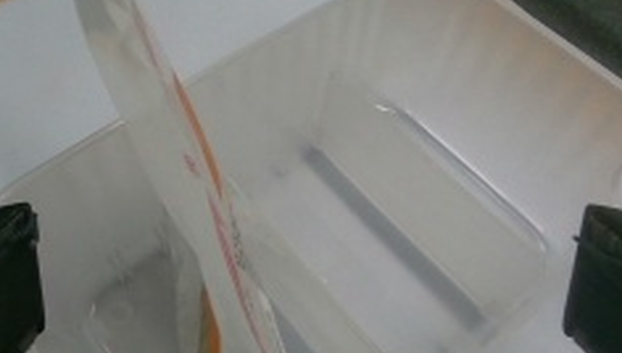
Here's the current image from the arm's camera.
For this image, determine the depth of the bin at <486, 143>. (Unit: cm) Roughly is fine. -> around 30 centimetres
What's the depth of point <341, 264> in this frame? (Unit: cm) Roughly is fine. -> around 28 centimetres
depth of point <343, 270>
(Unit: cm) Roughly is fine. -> around 28 centimetres
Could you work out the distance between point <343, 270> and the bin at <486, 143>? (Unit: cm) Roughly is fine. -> around 10 centimetres
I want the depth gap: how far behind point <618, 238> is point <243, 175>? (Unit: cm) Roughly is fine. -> around 21 centimetres
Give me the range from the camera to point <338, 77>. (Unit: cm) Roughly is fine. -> around 27 centimetres
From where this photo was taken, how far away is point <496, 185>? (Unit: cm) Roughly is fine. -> around 31 centimetres
